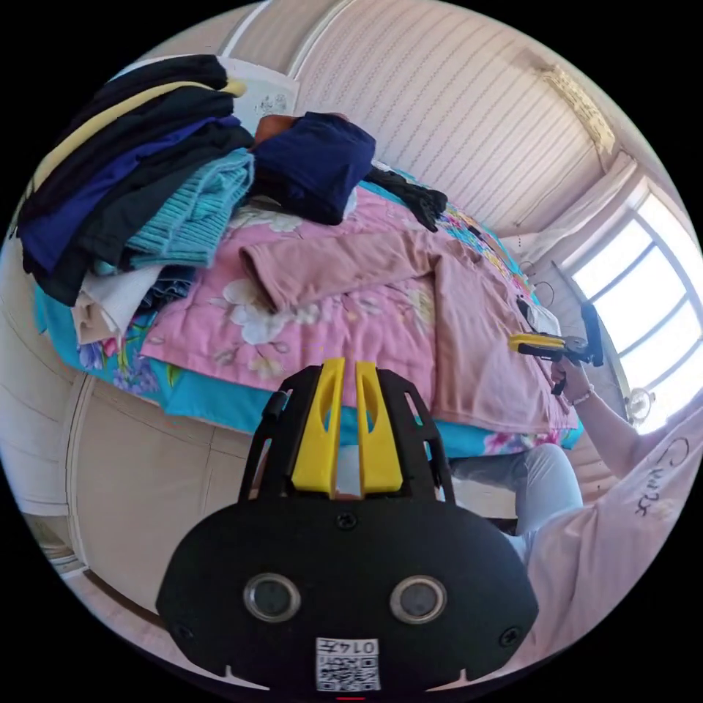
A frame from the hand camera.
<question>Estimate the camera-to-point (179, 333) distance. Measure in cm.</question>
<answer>21.6 centimetres.</answer>
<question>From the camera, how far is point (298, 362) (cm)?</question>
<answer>27.3 centimetres.</answer>
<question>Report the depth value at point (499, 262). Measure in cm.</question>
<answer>115.7 centimetres.</answer>
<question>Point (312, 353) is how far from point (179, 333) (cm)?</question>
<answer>19.2 centimetres.</answer>
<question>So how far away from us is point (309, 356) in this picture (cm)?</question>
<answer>28.1 centimetres.</answer>
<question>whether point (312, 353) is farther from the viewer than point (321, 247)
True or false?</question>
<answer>False.</answer>
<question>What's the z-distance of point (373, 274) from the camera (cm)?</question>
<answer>39.3 centimetres.</answer>
